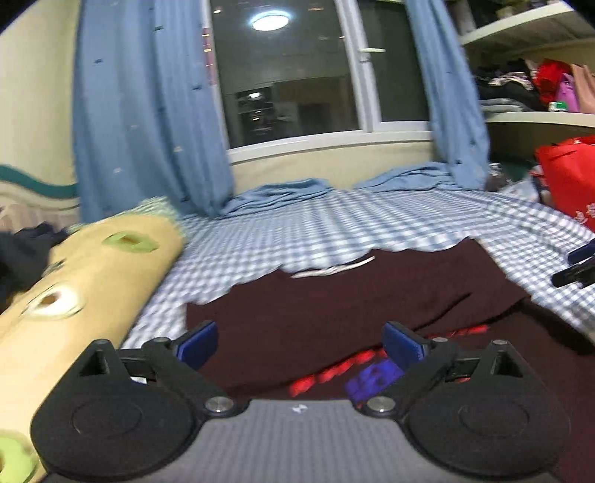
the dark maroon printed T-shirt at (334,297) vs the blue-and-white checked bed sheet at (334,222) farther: The blue-and-white checked bed sheet.
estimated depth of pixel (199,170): 46.2 inches.
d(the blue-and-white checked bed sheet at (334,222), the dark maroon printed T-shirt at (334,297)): 18.5 inches.
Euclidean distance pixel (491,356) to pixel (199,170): 50.9 inches.
